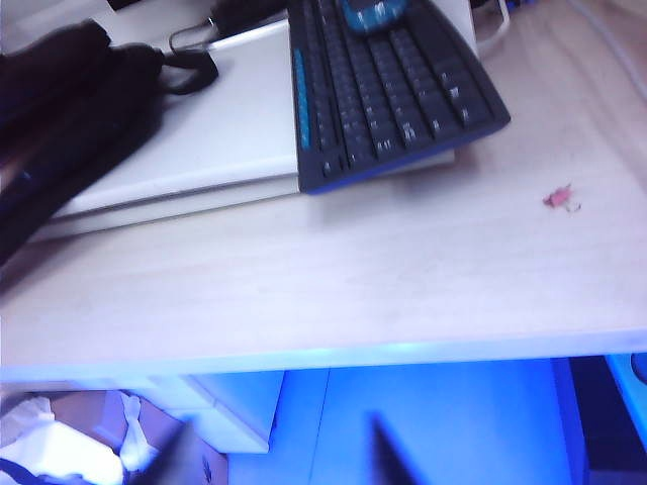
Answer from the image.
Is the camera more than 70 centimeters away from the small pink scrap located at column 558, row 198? No
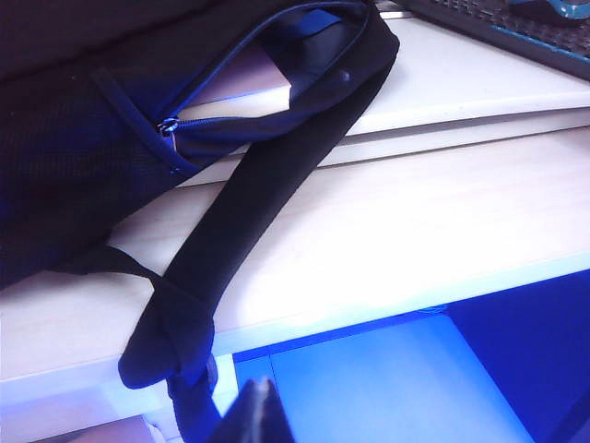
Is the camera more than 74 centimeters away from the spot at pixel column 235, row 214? No
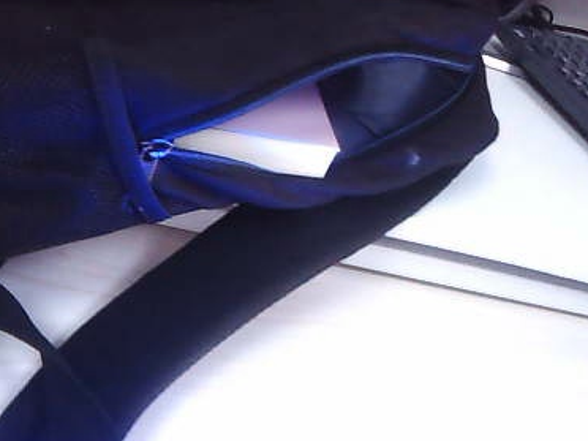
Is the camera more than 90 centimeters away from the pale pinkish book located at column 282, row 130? No
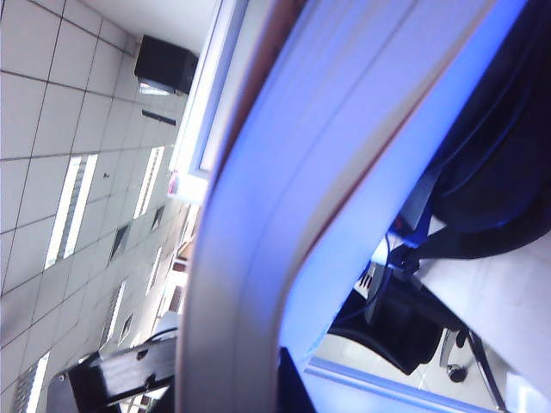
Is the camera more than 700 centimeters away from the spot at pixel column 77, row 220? No
